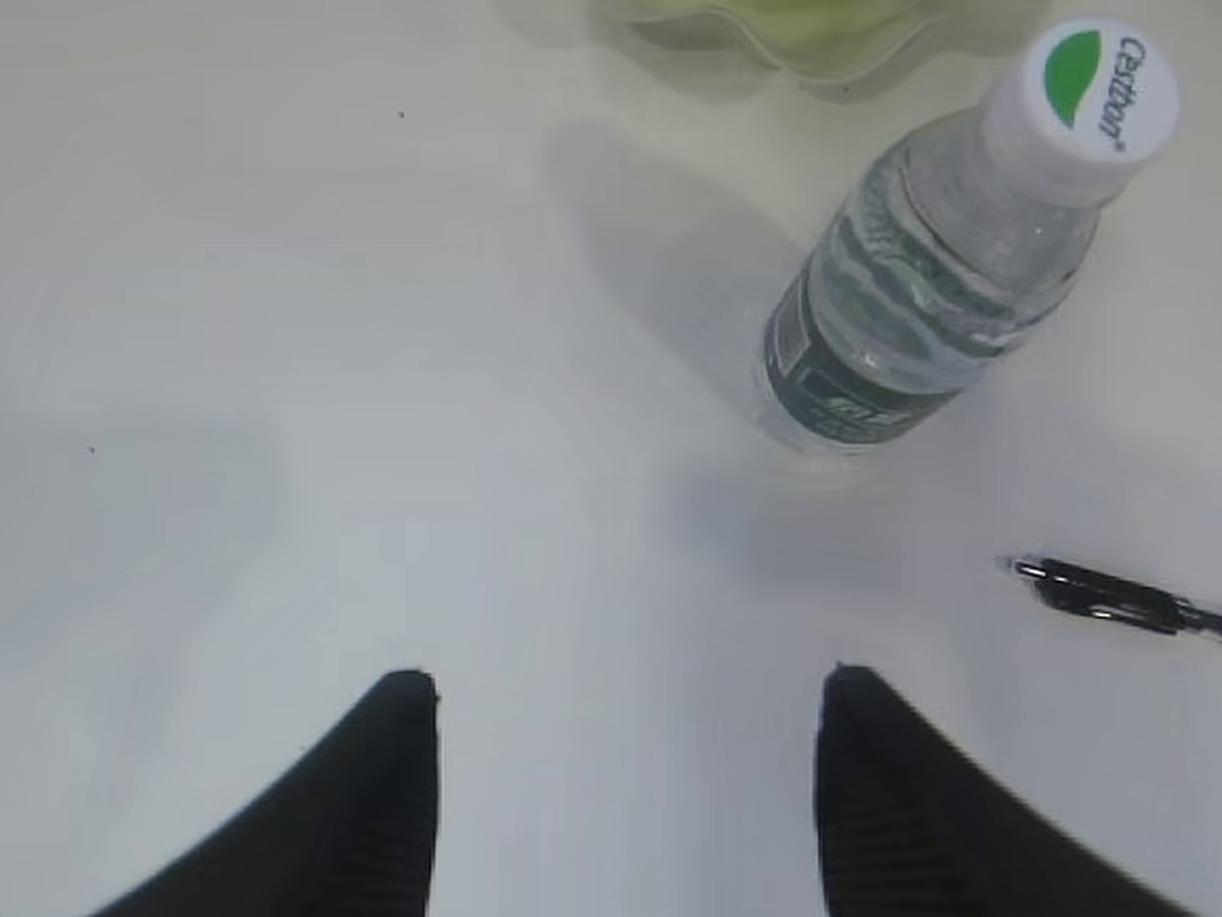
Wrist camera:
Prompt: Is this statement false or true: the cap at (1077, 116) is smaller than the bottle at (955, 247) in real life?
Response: true

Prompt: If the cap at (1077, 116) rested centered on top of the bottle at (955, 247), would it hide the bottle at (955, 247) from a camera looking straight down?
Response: no

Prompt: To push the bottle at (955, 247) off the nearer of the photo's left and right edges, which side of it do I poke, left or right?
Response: left

